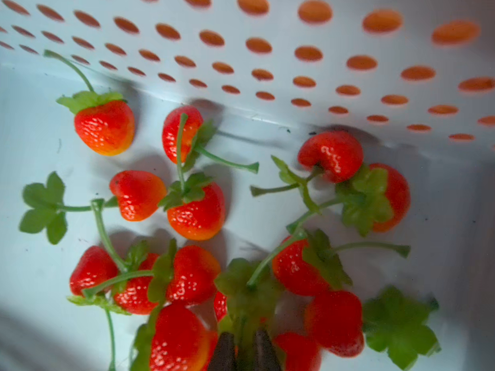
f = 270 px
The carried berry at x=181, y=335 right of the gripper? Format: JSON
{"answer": false}
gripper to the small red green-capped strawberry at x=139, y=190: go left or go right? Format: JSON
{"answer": "left"}
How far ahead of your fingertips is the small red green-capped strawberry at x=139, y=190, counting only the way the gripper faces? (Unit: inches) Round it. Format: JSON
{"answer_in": 2}
